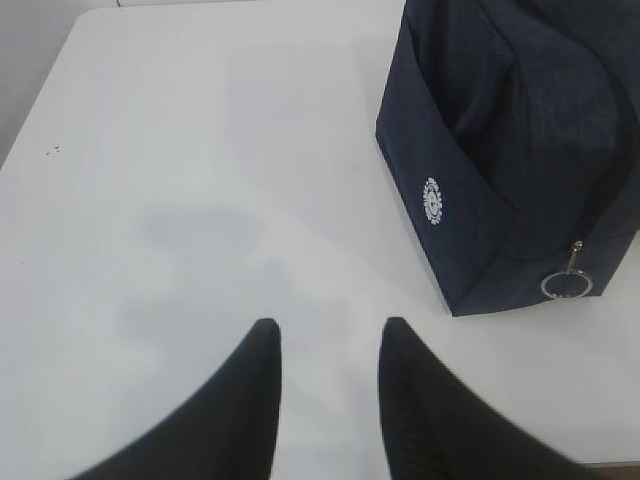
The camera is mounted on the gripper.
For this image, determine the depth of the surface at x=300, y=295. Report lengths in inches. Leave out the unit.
13.8
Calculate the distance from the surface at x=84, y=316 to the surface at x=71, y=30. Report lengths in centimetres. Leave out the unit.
40.0
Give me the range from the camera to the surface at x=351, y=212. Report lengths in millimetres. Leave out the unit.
402
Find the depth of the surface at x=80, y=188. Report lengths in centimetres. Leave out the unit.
41.9
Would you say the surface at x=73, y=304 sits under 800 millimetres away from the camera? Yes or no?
Yes.
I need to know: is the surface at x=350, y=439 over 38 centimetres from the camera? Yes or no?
No.
